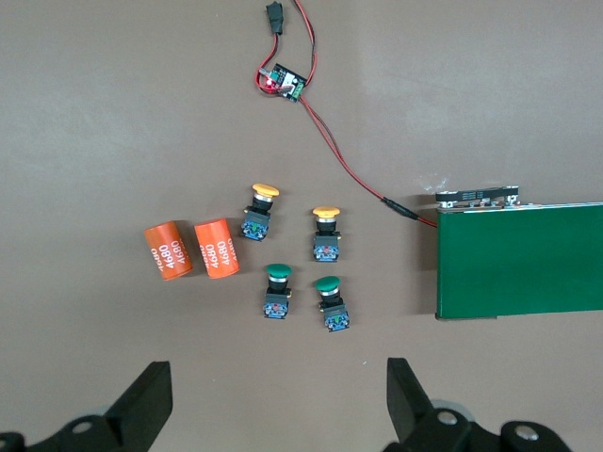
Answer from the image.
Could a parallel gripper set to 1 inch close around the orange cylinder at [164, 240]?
no
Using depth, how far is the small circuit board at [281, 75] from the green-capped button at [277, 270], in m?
approximately 0.277 metres
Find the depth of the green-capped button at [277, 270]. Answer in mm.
approximately 542 millimetres
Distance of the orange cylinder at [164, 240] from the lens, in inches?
approximately 20.5 inches
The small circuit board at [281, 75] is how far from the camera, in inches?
approximately 19.9 inches
